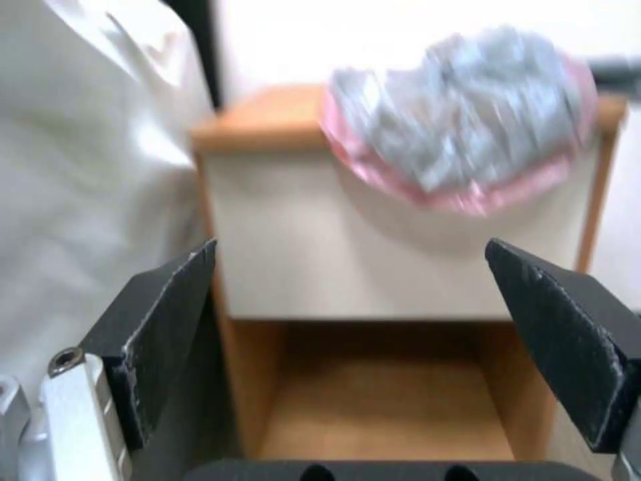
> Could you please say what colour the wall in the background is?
White
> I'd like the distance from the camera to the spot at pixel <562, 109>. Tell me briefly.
Close to 22.7cm.
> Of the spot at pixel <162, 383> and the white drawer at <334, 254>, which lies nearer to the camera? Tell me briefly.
It looks like the spot at pixel <162, 383> is nearer.
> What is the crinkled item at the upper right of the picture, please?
A grey and pink plastic bag
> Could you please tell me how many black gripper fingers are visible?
Two
